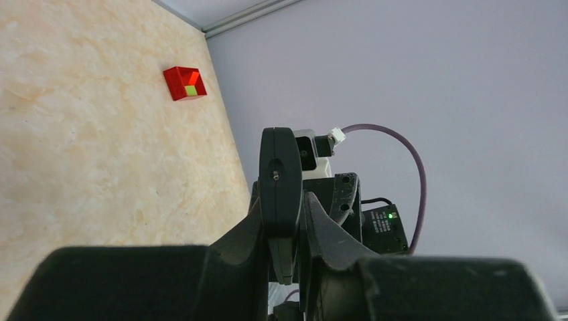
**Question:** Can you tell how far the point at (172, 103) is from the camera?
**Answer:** Estimated at 593 mm.

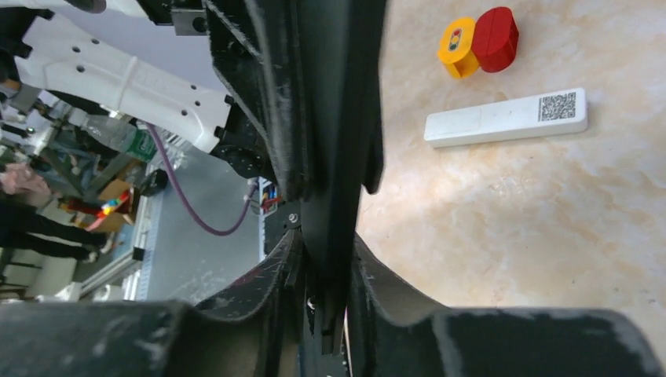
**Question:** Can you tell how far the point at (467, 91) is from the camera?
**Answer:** Estimated at 392 mm.

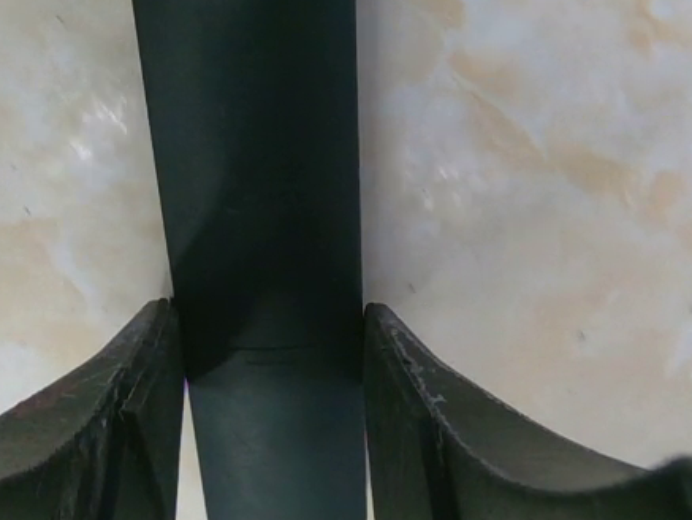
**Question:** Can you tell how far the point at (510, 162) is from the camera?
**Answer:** Estimated at 144 mm.

